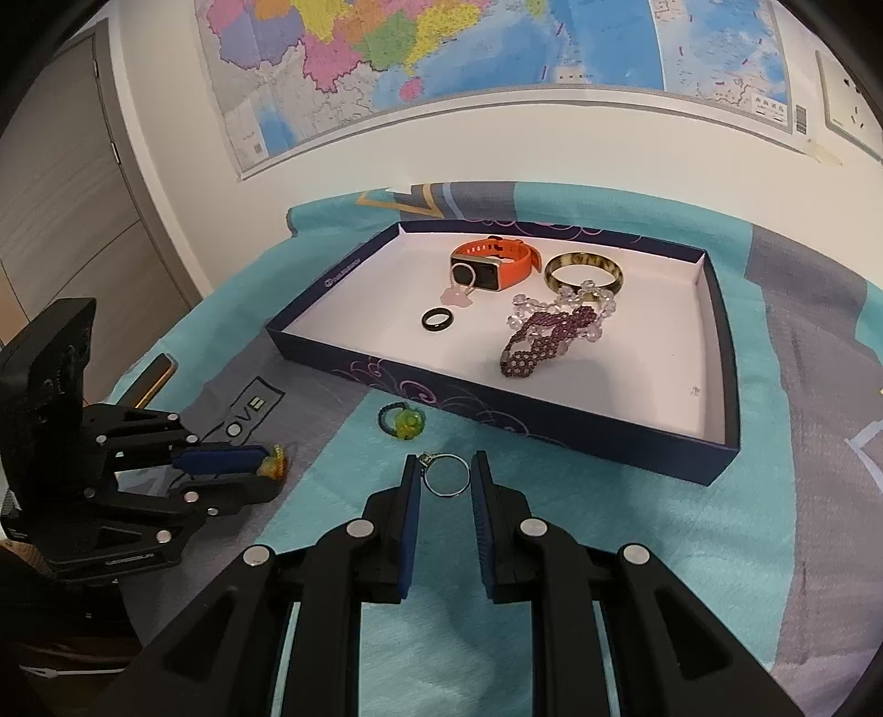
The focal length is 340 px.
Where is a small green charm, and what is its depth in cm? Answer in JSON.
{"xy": [409, 422], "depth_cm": 17.3}
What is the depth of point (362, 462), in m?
0.170
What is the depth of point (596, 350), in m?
0.185
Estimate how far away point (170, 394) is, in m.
0.262
